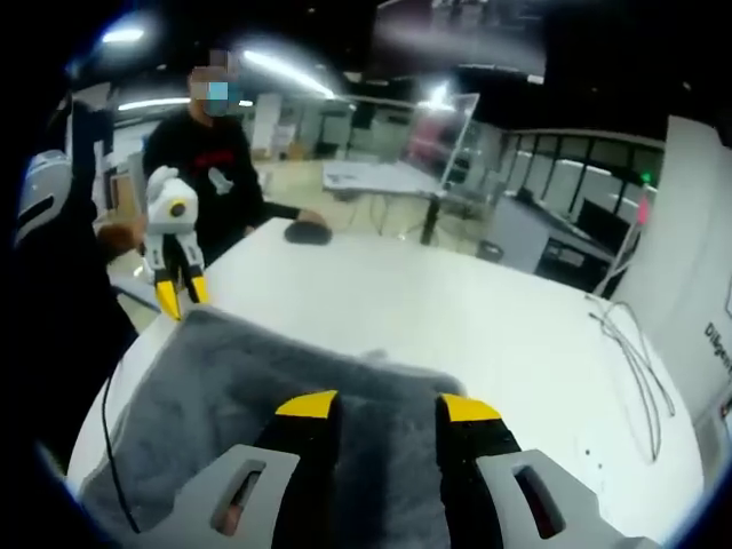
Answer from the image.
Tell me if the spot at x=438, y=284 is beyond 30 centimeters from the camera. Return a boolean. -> true
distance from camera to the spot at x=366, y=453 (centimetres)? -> 16.4 centimeters
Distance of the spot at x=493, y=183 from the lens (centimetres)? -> 322.5 centimeters
